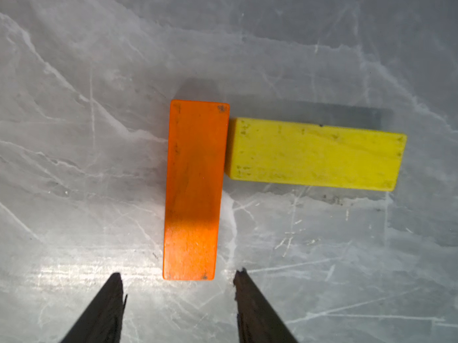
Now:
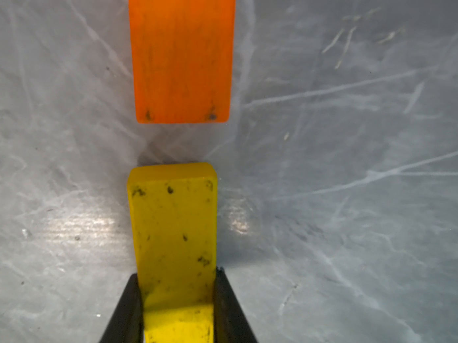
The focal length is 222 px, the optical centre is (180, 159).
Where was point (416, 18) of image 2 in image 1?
[326, 234]
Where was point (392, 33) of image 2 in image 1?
[313, 240]
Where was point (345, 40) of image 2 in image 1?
[287, 243]
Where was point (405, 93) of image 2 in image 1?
[324, 270]
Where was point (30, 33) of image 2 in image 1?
[112, 235]
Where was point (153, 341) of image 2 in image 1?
out of view
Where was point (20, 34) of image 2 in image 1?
[107, 235]
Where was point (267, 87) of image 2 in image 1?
[243, 265]
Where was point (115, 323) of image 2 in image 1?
on the gripper
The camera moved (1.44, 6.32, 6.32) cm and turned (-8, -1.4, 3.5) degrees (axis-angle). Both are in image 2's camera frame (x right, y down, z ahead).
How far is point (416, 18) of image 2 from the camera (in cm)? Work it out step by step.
Same point in image 1: (326, 234)
Lens distortion: small, but non-square pixels can throw off triangulation
Depth by eye ≈ 7.6 cm
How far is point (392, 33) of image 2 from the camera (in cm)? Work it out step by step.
Same point in image 1: (313, 240)
Lens distortion: small, but non-square pixels can throw off triangulation
Depth by eye ≈ 7.7 cm
